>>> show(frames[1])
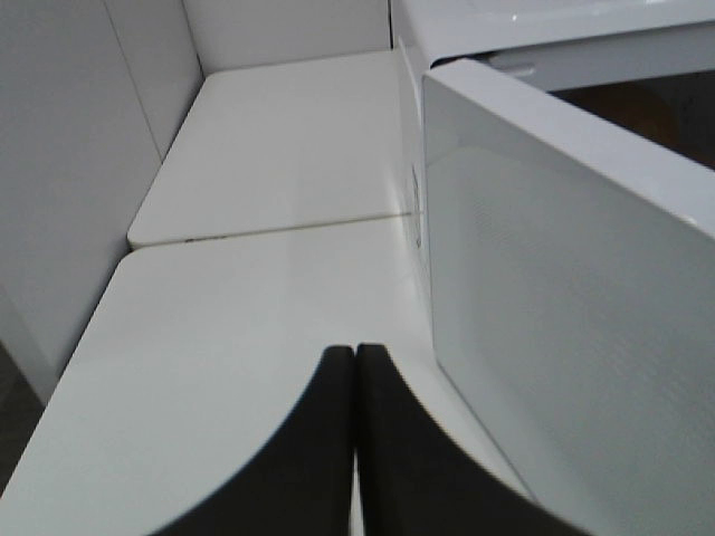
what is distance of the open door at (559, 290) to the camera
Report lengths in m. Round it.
Approximately 0.28 meters
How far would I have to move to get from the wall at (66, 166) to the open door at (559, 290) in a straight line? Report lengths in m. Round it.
Approximately 0.55 meters
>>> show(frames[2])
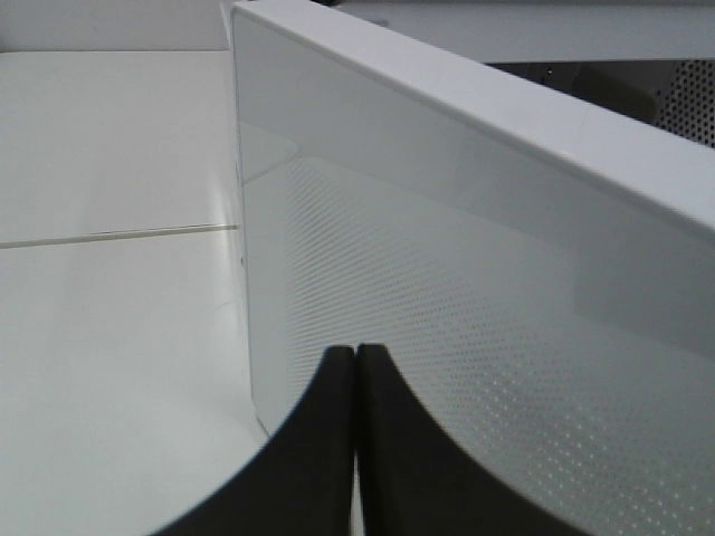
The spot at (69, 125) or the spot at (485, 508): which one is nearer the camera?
The spot at (485, 508)
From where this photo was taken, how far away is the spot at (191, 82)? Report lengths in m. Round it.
Approximately 0.87 meters
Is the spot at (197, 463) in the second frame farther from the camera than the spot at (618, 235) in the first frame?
Yes
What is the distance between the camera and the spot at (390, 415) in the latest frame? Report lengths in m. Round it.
Approximately 0.09 meters
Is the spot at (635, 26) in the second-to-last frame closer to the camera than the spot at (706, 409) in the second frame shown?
No
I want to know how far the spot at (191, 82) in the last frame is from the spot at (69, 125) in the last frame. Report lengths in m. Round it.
Approximately 0.21 meters
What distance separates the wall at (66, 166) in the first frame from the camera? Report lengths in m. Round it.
Approximately 0.61 meters
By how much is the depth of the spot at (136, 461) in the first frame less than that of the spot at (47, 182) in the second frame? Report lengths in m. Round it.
0.15 meters
